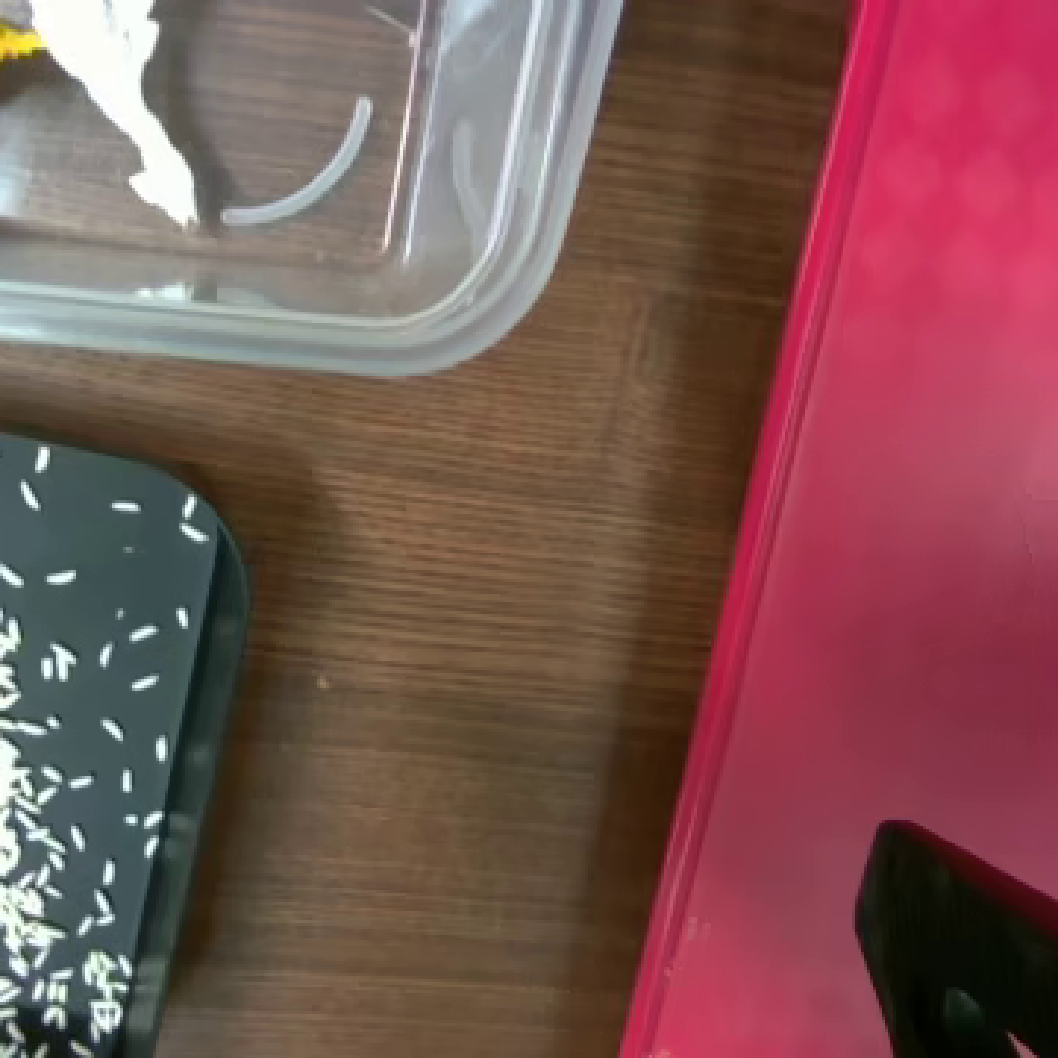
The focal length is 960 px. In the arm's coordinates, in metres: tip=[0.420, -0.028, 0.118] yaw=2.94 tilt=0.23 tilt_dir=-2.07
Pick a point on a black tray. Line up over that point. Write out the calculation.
Black tray: pixel (154, 556)
Spot straight below the gripper: (364, 550)
Gap right in the image ≈ -0.047 m
Gap up in the image ≈ 0.000 m
Image right, in the arm's axes = (cos(yaw), sin(yaw)) = (cos(2.94), sin(2.94)) = (-0.980, 0.200)
Image up, in the arm's axes = (-sin(yaw), cos(yaw)) = (-0.200, -0.980)
Move = gap right × image right + gap up × image up = -0.047 × (-0.980, 0.200) + 0.000 × (-0.200, -0.980) = (0.046, -0.009) m
Goal = tip + move = (0.420, -0.028) + (0.046, -0.009) = (0.466, -0.037) m
Distance to move = √(0.046² + (-0.009)²) = 0.047 m
Lined up before moving (within 0.02 m)? 0.047 ≥ 0.02, so no
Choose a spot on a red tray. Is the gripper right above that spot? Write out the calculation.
Red tray: pixel (1030, 656)
Spot straight below the gripper: (364, 550)
Gap right in the image ≈ 0.169 m
Gap up in the image ≈ -0.029 m
Image right, in the arm's axes = (cos(yaw), sin(yaw)) = (cos(2.94), sin(2.94)) = (-0.980, 0.200)
Image up, in the arm's axes = (-sin(yaw), cos(yaw)) = (-0.200, -0.980)
Move = gap right × image right + gap up × image up = 0.169 × (-0.980, 0.200) + (-0.029) × (-0.200, -0.980) = (-0.160, 0.062) m
Goal = tip + move = (0.420, -0.028) + (-0.160, 0.062) = (0.260, 0.034) m
Distance to move = √((-0.160)² + 0.062²) = 0.172 m
Lined up (within 0.02 m)? 0.172 ≥ 0.02, so no
